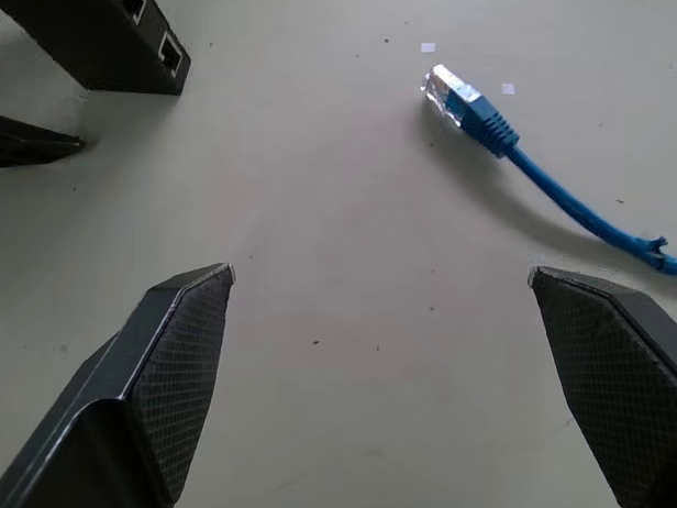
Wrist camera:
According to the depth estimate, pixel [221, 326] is 9.6 cm from the camera.
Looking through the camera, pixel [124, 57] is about 17.4 cm away.
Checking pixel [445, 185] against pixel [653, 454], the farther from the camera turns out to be pixel [445, 185].
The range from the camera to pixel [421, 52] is 18.7 cm.
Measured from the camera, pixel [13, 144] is 17.0 cm away.
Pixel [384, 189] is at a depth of 16.7 cm.
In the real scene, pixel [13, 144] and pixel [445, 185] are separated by 17.3 cm, point to point.
